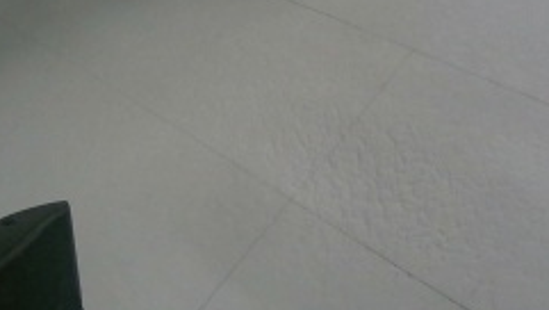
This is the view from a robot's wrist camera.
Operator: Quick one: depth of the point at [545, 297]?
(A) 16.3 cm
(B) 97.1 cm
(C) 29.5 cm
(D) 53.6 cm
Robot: (A) 16.3 cm
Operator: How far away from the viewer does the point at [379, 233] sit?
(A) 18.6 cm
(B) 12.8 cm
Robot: (A) 18.6 cm
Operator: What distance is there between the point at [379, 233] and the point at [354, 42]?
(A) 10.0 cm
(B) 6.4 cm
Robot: (A) 10.0 cm
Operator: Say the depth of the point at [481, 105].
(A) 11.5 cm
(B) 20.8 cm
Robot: (B) 20.8 cm
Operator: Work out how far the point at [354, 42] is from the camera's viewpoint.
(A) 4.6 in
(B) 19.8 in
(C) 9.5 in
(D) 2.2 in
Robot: (C) 9.5 in
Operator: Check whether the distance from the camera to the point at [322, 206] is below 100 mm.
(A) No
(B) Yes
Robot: (A) No
